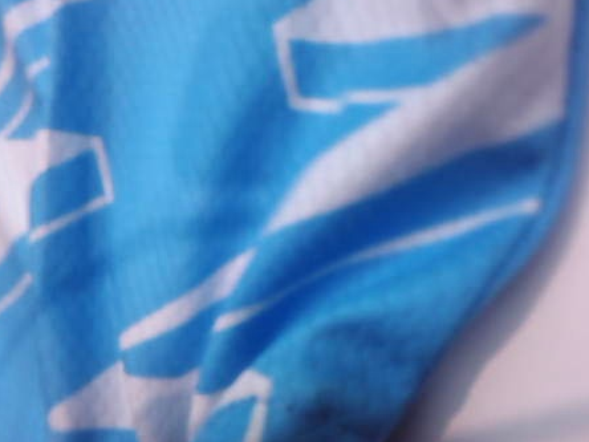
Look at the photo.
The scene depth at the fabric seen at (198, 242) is eleven centimetres.
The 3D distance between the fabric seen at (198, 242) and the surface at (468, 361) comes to five centimetres.
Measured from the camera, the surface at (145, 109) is twelve centimetres away.
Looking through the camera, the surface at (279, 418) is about nine centimetres away.
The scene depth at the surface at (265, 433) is nine centimetres.
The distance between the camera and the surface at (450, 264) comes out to nine centimetres.
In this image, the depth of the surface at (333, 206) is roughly nine centimetres.
